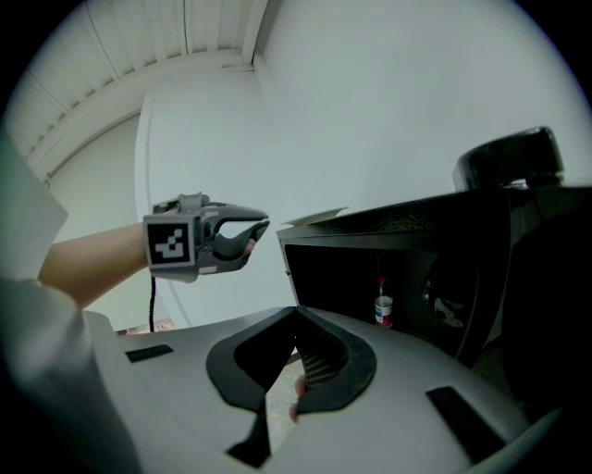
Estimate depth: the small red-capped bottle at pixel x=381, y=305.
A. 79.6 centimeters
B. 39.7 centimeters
B.
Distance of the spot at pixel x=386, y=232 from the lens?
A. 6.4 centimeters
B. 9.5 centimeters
B.
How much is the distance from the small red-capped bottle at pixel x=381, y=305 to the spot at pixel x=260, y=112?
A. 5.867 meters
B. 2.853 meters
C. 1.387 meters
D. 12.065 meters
C.
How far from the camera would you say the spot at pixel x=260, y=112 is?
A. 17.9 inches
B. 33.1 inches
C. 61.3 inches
B.
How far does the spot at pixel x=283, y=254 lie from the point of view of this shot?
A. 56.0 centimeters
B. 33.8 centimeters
B.
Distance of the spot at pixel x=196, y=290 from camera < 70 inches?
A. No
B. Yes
B.
